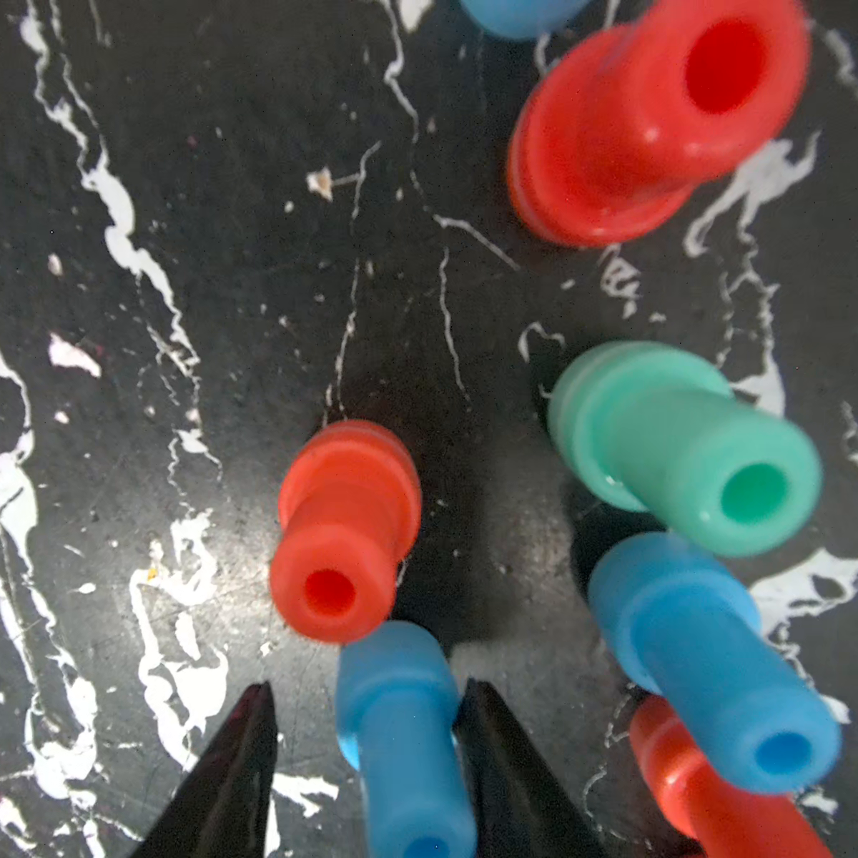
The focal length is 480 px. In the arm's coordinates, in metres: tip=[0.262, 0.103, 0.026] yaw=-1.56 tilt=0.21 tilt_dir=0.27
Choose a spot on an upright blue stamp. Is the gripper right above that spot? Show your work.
Upright blue stamp: at (400, 742)
Where the gripper would land: (375, 708)
Error right in the image ≈ 0.004 m
Error up in the image ≈ 0.006 m (as if seen from straight overhead; perspective puts the point's pixel below the landing spot)
Image right, in the arm's axes = (cos(yaw), sin(yaw)) = (cos(-1.56), sin(-1.56)) = (0.011, -1.000)
Image up, in the arm's axes = (-sin(yaw), cos(yaw)) = (1.000, 0.011)
Move = error right * image right + error up * image up = 0.004 * (0.011, -1.000) + 0.006 * (1.000, 0.011) = (0.006, -0.004) m
New position = tip + move = (0.262, 0.103) + (0.006, -0.004) = (0.268, 0.099) m
Length of the move = sqrt(0.006^2 + (-0.004)^2) = 0.007 m
Lined up (within 0.02 m)? 0.007 < 0.02, so yes
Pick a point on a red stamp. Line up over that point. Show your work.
Red stamp: at (344, 534)
Where the gripper would land: (375, 708)
Error right in the image ≈ -0.004 m
Error up in the image ≈ 0.045 m
Image right, in the arm's axes = (cos(yaw), sin(yaw)) = (cos(-1.56), sin(-1.56)) = (0.011, -1.000)
Image up, in the arm's axes = (-sin(yaw), cos(yaw)) = (1.000, 0.011)
Move = error right * image right + error up * image up = -0.004 * (0.011, -1.000) + 0.045 * (1.000, 0.011) = (0.045, 0.004) m
New position = tip + move = (0.262, 0.103) + (0.045, 0.004) = (0.307, 0.107) m
Length of the move = sqrt(0.045^2 + 0.004^2) = 0.045 m
Lined up to begin with (within 0.02 m)? 0.045 >= 0.02, so no
